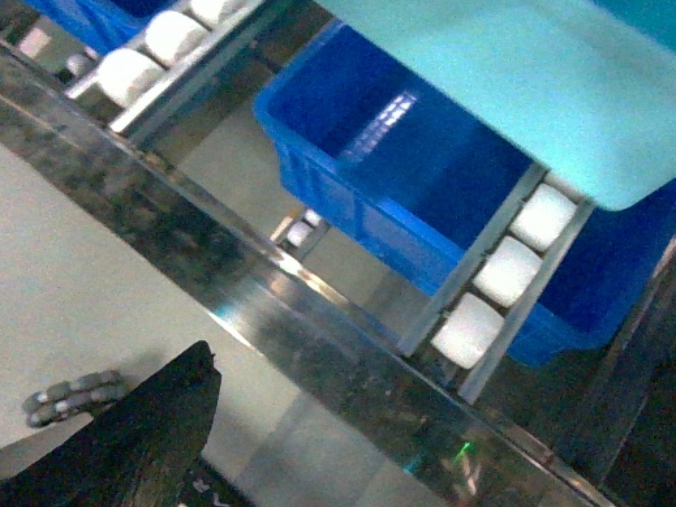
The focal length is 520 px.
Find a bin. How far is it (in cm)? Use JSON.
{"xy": [519, 26], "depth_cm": 20.5}
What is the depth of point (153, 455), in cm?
7.7
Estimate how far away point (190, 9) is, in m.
0.298
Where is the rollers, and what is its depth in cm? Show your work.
Location: (512, 265)
Opposite edges: (465, 254), (534, 304)
Span in the image = √((534 − 465)² + (304 − 254)²) = 85 px
True span ≈ 4.4 cm
Distance = focal length × true span ÷ span in the image = 520 × 4.4 ÷ 85 = 26.9 cm
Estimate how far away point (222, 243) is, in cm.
23.4
